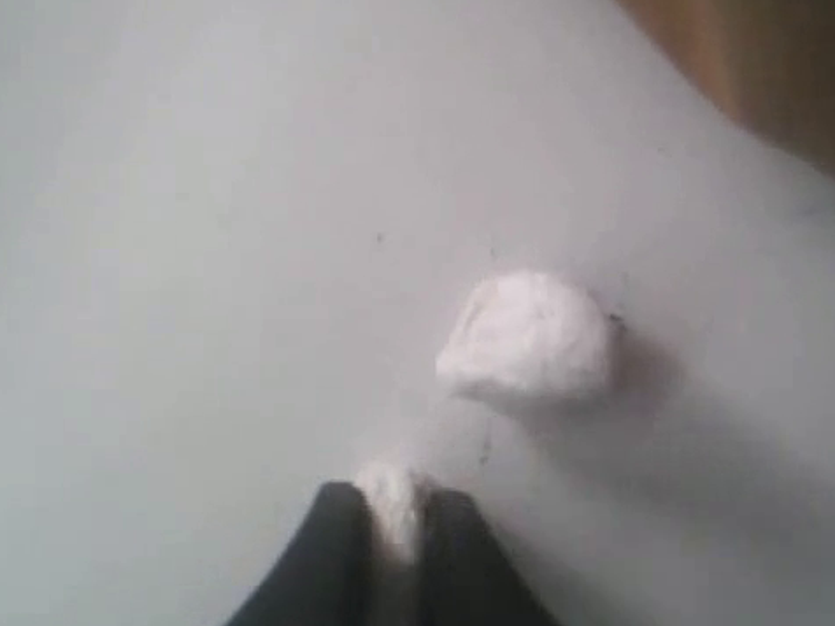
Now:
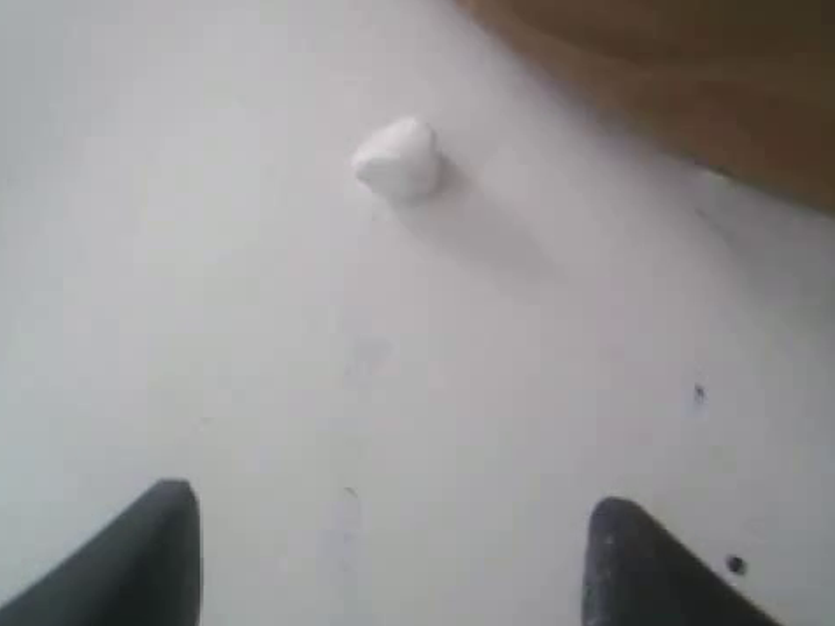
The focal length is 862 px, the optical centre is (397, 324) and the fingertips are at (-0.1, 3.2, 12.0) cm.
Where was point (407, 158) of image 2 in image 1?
[546, 387]
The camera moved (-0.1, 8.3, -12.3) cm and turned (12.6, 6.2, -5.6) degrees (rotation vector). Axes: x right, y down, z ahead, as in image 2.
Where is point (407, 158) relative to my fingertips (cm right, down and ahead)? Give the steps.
In image 1: (546, 387)
Lens distortion: small
Without the rotation = (546, 387) rotated by (-12.6, -6.2, 5.6) degrees = (439, 592)
Shift in y = 592 - 158 = 434 px
Pixels from centre = 592 - 324 = 268 px
Depth = (focal length × move down - pixels from centre × move ahead) / shift = (862 × 8.3 - 268 × (-12.3)) / 434 = (7154.6 - (-3296.4)) / 434 = 10451 / 434 = 24.1 cm
Right of the camera = (x - centre x) × depth / focal length = (407 - 397) × 24.1 / 862 = 0.3 cm
Down from the camera = (y - centre y) × depth / focal length = (158 - 324) × 24.1 / 862 = -4.6 cm
From the fingertips = (right, down, depth) - fingertips = (0.3, -4.6, 24.1) - (-0.1, 3.2, 12.0) = (0.4, -7.8, 12.1) cm
Between the fingers? no
